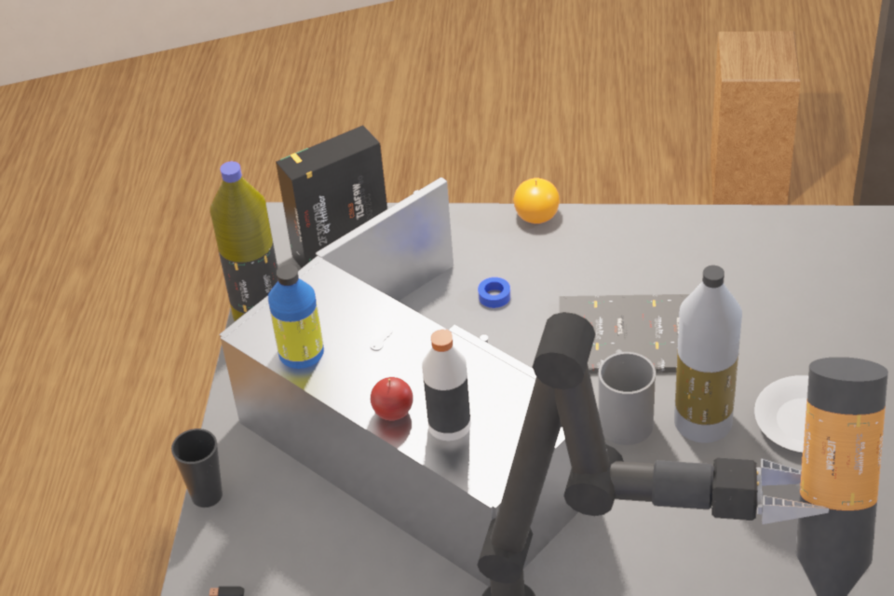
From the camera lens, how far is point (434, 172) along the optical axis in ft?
13.969

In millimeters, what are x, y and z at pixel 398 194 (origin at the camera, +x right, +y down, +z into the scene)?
(-124, -264, 4206)

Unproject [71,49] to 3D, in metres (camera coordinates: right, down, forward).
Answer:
(-1.051, -0.694, 4.629)

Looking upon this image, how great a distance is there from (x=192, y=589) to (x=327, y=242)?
0.680 meters

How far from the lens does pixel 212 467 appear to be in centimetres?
239.2

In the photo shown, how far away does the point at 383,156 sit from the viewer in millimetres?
4316

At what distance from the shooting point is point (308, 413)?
2382 millimetres

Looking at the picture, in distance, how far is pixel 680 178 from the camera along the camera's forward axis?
418.3 centimetres

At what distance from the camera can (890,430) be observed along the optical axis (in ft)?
8.122

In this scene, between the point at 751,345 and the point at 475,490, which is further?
the point at 751,345

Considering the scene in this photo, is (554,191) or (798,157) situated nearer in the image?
(554,191)

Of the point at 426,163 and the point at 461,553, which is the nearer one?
the point at 461,553

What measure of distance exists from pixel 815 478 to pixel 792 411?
2.053 feet

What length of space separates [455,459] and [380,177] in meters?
0.668

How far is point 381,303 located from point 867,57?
8.089ft

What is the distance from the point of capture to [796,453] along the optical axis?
2456 mm

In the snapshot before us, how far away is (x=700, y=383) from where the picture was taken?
2.392 meters
